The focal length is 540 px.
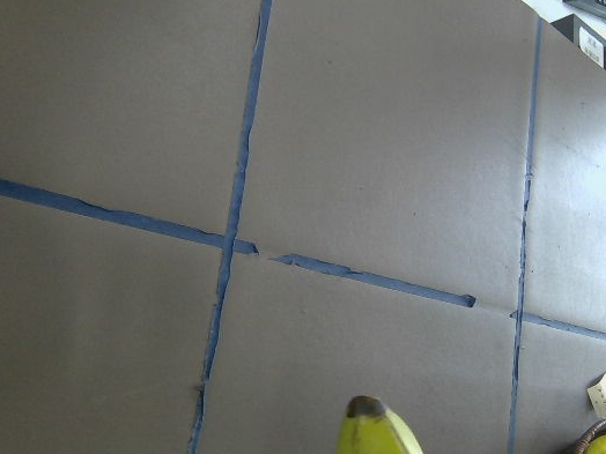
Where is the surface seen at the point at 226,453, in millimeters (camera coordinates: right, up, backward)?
(-57, -169, -394)

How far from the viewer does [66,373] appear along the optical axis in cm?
33.5

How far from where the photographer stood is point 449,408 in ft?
1.790

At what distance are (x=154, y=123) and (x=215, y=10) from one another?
11.0 centimetres

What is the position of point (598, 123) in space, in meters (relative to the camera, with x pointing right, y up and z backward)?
(0.436, 0.153, -0.802)

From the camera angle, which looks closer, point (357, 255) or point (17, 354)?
point (17, 354)

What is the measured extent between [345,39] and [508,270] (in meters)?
0.325

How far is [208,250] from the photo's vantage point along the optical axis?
403 mm

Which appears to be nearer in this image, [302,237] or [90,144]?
[90,144]

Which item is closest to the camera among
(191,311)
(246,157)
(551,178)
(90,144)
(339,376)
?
(90,144)

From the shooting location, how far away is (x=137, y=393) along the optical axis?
14.15 inches

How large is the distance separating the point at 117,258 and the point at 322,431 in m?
0.225

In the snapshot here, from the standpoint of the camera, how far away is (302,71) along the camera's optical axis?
475mm

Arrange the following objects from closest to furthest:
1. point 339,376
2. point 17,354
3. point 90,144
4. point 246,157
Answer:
point 17,354 < point 90,144 < point 246,157 < point 339,376

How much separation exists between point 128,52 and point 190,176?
0.095m

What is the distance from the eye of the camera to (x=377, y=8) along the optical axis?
0.540 m

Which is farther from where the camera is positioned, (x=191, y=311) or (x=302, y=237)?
(x=302, y=237)

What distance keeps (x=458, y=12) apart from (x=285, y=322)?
416 mm

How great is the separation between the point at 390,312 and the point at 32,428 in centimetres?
31.4

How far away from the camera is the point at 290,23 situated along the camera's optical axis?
47.2cm

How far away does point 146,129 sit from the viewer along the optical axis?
1.259ft

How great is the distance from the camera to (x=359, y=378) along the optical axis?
0.478m

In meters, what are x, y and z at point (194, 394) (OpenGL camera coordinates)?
(-0.078, -0.121, -0.384)
